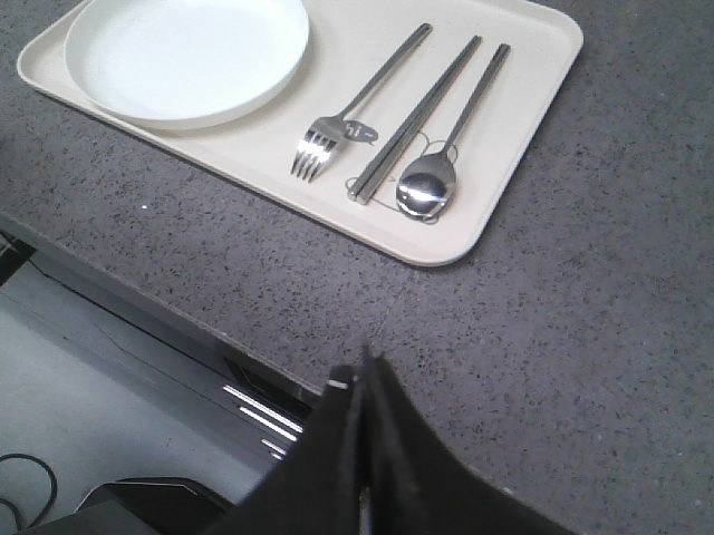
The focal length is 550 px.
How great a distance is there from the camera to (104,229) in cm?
35.8

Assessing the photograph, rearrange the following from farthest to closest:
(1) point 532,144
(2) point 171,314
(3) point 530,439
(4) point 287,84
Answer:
(4) point 287,84
(1) point 532,144
(2) point 171,314
(3) point 530,439

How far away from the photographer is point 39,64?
1.436 ft

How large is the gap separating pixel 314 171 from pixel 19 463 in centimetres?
109.2

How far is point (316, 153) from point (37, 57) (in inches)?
9.75

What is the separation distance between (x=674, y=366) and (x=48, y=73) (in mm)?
479

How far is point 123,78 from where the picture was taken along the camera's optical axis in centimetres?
42.5

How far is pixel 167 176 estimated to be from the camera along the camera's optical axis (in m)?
0.380

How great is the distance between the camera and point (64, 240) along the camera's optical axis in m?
0.354

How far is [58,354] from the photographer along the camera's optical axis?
123.0cm

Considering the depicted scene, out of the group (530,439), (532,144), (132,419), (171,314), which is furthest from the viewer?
(132,419)

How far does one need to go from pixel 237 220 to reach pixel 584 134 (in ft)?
0.821

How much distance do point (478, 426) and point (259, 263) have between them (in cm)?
15.9

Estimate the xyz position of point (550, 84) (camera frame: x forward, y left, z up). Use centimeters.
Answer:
(41.7, -14.8, 12.8)

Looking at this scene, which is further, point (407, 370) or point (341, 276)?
point (341, 276)

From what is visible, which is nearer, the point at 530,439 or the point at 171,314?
the point at 530,439

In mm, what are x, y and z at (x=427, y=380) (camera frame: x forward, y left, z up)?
(303, -41, -69)

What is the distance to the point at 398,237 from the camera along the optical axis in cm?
34.9

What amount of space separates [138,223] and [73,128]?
10.5 cm

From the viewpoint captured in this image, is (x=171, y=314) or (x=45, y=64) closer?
(x=171, y=314)

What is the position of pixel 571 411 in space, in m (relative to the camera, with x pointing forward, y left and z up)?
(0.292, -0.115, -0.083)

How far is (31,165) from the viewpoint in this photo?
1.268 feet

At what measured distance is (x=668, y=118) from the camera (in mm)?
399
